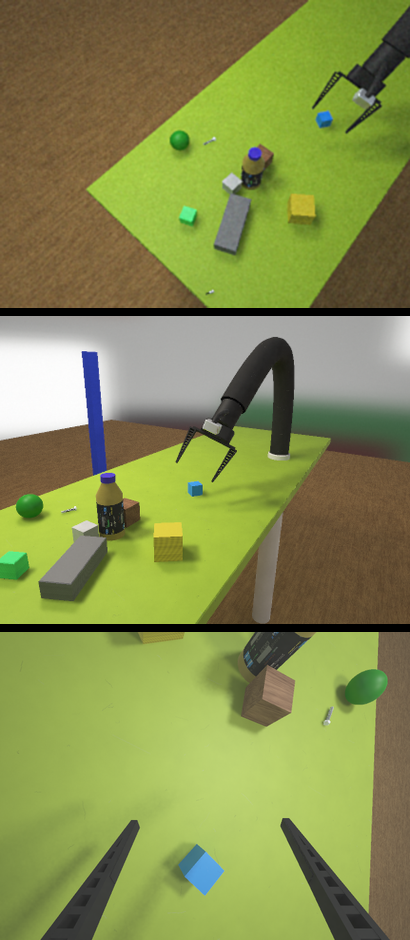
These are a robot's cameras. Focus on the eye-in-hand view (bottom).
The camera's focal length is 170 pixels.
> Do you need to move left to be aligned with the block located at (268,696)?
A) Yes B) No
B
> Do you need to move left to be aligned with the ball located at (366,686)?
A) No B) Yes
A
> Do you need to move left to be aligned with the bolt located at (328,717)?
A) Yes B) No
B
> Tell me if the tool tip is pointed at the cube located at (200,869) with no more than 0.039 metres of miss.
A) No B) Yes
A
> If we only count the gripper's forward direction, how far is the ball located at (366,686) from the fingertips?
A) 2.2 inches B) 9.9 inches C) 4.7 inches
B
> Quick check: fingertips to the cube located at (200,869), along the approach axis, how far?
0.5 inches
